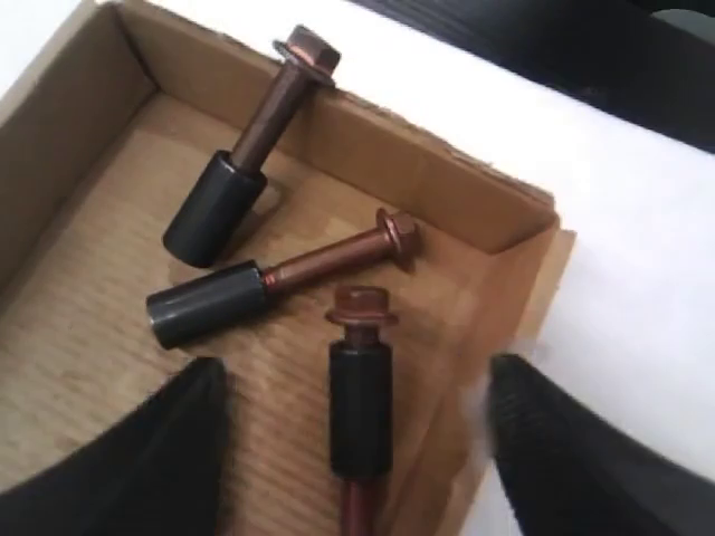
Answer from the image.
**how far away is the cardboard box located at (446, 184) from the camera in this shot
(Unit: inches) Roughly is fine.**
6

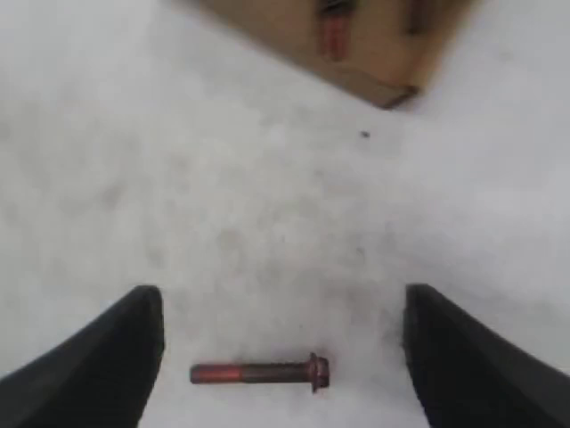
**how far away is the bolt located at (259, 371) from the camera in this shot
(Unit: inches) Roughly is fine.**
10

